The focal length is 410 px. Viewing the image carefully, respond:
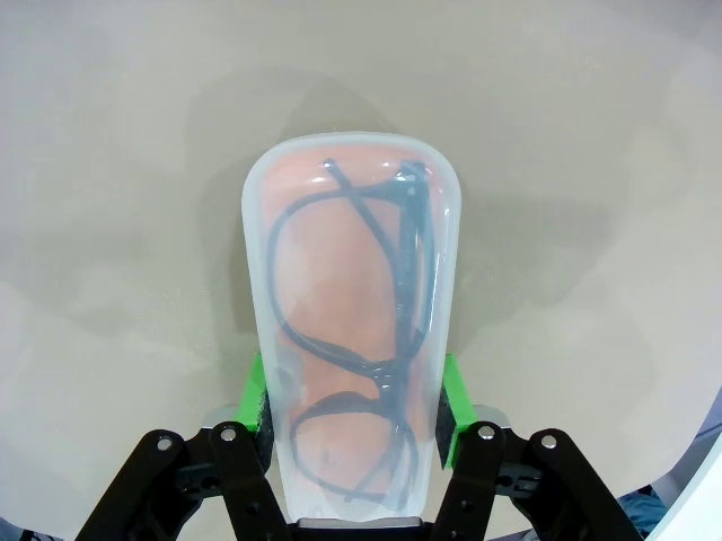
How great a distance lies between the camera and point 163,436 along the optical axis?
0.311ft

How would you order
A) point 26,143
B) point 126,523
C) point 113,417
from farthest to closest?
point 113,417 > point 26,143 > point 126,523

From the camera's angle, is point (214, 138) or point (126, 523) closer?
point (126, 523)

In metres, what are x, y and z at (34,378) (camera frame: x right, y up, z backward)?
(-0.157, -0.048, -0.147)

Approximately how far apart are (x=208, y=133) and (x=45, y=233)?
78mm

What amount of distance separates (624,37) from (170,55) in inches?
6.58

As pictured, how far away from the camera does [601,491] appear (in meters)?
0.07

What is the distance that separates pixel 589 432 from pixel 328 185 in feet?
0.67

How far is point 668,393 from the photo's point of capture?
201mm

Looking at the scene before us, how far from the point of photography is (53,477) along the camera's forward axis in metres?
0.17

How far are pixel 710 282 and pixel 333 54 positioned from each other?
0.742 ft

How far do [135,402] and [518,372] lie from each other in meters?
0.17

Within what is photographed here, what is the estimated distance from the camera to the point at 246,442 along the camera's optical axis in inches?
3.80

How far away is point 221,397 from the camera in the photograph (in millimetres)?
159

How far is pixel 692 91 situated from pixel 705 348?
6.36 inches

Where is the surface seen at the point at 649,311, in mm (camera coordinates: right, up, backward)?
(145, -17, -170)

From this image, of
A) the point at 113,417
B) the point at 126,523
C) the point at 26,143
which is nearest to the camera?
the point at 126,523

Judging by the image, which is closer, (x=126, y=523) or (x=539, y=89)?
(x=126, y=523)

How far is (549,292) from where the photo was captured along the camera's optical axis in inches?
6.18

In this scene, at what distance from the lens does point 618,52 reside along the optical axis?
120 mm

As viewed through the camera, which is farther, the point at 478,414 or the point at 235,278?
the point at 235,278

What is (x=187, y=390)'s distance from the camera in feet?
0.51

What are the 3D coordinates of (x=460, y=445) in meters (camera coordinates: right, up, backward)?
(0.027, -0.046, -0.104)
